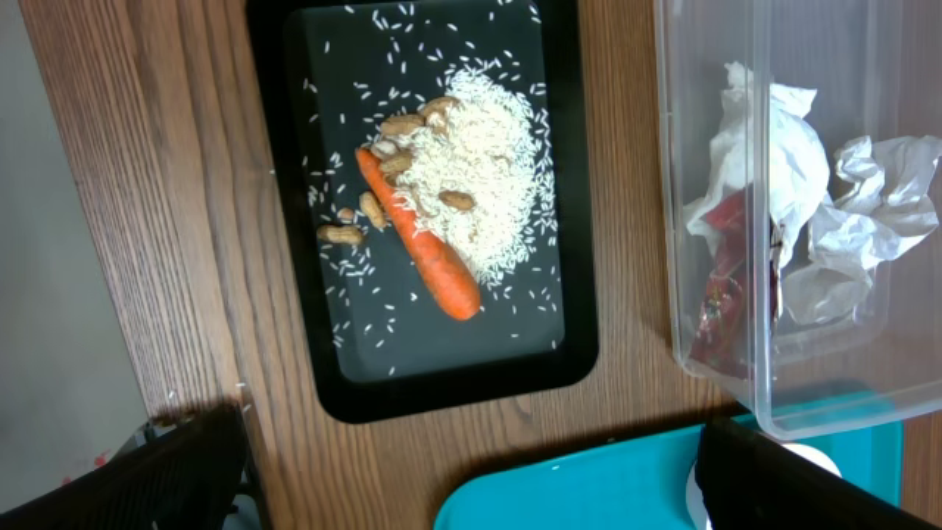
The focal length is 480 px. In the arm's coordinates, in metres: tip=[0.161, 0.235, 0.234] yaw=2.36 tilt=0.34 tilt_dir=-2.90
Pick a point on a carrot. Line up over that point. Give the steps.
Carrot: at (449, 281)
Where the gripper would land: (408, 259)
Gap right in the picture ≈ 0.025 m
Gap up in the picture ≈ -0.013 m
Picture right, in the arm's axes = (cos(yaw), sin(yaw)) = (cos(2.36), sin(2.36)) = (-0.710, 0.704)
Picture up, in the arm's axes = (-sin(yaw), cos(yaw)) = (-0.704, -0.710)
Move = gap right × picture right + gap up × picture up = 0.025 × (-0.710, 0.704) + (-0.013) × (-0.704, -0.710) = (-0.009, 0.027) m
Target = tip + move = (0.161, 0.235) + (-0.009, 0.027) = (0.152, 0.262) m
Distance to move = √((-0.009)² + 0.027²) = 0.028 m
Lined up to begin with (within 0.02 m)? 0.028 ≥ 0.02, so no
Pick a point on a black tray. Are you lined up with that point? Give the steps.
Black tray: at (446, 362)
Where the gripper would land: (408, 259)
Gap right in the picture ≈ 0.027 m
Gap up in the picture ≈ -0.076 m
Picture right, in the arm's axes = (cos(yaw), sin(yaw)) = (cos(2.36), sin(2.36)) = (-0.710, 0.704)
Picture up, in the arm's axes = (-sin(yaw), cos(yaw)) = (-0.704, -0.710)
Move = gap right × picture right + gap up × picture up = 0.027 × (-0.710, 0.704) + (-0.076) × (-0.704, -0.710) = (0.034, 0.073) m
Target = tip + move = (0.161, 0.235) + (0.034, 0.073) = (0.195, 0.308) m
Distance to move = √(0.034² + 0.073²) = 0.081 m
Lined up (within 0.02 m)? 0.081 ≥ 0.02, so no
